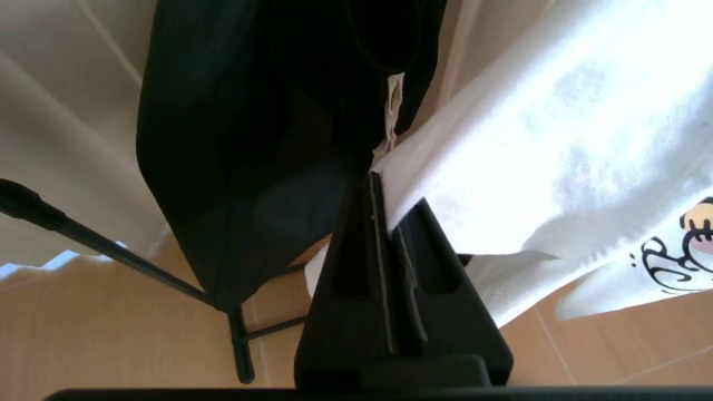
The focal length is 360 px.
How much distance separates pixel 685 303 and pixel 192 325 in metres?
1.487

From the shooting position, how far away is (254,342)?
3.476 ft

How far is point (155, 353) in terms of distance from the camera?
1.052 metres

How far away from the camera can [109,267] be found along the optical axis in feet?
3.894

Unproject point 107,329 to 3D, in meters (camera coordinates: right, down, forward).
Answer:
(-0.754, 0.393, 1.092)

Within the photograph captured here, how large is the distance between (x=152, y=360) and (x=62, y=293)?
0.409 m

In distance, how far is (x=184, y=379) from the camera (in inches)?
40.08

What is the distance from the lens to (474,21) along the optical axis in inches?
29.81

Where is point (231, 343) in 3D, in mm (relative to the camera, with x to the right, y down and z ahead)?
(-360, 419, 1054)

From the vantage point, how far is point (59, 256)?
1211mm

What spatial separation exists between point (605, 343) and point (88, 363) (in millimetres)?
1511

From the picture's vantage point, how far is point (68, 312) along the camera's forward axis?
1.127m

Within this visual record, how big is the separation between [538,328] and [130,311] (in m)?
1.245

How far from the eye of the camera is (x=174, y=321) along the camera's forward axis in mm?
1093

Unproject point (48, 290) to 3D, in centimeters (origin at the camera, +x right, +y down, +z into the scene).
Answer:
(-100.0, 29.2, 116.7)

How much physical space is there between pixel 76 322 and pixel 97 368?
174mm

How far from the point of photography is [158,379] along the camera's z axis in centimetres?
102.1

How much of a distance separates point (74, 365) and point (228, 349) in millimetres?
461
